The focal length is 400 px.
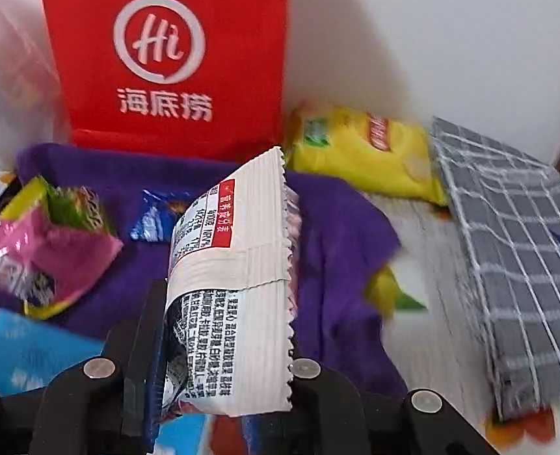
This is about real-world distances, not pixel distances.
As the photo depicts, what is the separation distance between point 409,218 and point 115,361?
369 millimetres

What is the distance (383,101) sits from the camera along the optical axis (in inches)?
18.72

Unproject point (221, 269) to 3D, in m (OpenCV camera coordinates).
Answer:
(-0.012, 0.009, 0.086)

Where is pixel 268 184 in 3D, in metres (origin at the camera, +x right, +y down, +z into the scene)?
(-0.003, -0.010, 0.095)

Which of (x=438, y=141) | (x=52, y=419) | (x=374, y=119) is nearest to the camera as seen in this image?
(x=52, y=419)

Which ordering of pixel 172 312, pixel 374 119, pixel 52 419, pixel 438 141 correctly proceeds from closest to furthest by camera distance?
pixel 52 419 < pixel 172 312 < pixel 438 141 < pixel 374 119

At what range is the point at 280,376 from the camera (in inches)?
2.74

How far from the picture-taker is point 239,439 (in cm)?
23.9

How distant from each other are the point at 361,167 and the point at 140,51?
0.799ft

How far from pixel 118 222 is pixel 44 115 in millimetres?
164

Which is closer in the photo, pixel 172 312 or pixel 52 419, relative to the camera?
pixel 52 419

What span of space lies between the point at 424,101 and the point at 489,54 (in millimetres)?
112

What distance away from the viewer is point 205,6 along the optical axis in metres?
0.282

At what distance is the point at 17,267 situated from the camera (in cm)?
24.3

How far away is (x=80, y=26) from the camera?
0.968ft

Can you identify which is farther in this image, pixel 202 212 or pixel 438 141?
pixel 438 141

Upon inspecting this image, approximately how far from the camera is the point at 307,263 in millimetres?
339

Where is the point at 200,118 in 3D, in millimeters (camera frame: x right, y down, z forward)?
(-73, -102, 359)

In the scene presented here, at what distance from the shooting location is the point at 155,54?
316mm

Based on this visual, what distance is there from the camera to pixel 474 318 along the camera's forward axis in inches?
12.87

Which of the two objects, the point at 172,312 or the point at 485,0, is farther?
the point at 485,0

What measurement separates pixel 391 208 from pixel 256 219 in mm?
345

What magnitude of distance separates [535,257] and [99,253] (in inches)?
16.45
